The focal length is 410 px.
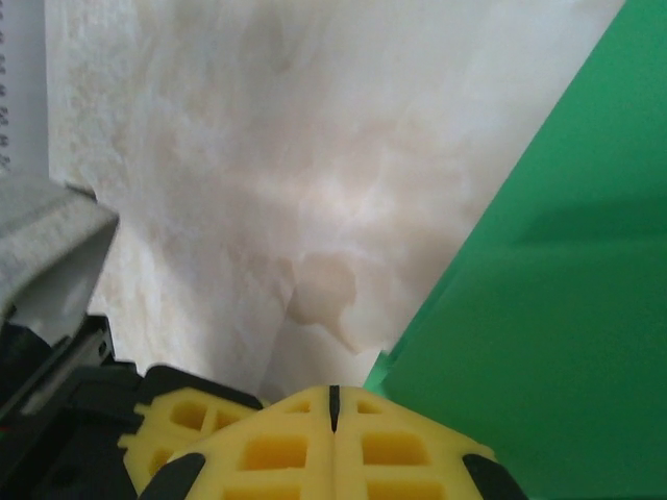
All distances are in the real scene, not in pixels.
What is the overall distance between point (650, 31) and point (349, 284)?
86mm

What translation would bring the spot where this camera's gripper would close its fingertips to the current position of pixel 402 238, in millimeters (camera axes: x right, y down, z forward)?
(17, -40, 13)

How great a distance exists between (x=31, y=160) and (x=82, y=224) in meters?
0.553

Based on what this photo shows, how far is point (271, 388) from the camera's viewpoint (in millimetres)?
157

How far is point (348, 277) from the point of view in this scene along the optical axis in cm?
12.2

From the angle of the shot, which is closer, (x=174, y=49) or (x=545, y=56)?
(x=545, y=56)

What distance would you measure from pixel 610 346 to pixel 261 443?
0.206ft

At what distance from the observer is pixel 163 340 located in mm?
240

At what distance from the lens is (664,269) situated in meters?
0.064

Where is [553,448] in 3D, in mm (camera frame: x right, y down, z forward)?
(42, 37, 77)

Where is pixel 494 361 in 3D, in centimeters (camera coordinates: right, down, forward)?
(3.4, 2.2, 8.5)

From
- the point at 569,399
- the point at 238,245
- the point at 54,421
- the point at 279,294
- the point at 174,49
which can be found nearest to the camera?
the point at 569,399

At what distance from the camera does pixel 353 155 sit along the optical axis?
118mm

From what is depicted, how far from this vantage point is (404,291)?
0.107 m

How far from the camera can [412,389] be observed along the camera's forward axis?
0.101 metres

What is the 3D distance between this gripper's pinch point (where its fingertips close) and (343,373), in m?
0.033

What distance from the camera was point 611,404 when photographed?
0.230ft

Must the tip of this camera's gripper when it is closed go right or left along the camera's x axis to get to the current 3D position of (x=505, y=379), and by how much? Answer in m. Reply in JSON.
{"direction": "right", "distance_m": 0.035}

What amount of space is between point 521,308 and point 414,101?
5.5 centimetres

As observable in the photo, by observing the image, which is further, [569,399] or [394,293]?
[394,293]

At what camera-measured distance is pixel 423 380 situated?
0.099m

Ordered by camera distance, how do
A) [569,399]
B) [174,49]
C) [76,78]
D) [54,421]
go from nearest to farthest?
[569,399]
[54,421]
[174,49]
[76,78]

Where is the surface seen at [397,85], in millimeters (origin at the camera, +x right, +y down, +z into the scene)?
(16, -43, 105)

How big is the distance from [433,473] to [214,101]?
0.167 m

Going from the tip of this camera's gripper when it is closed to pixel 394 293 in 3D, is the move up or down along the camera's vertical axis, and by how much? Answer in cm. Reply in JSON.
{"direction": "up", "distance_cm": 2.5}

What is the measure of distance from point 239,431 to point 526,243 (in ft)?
0.212

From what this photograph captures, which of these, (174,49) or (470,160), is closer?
(470,160)
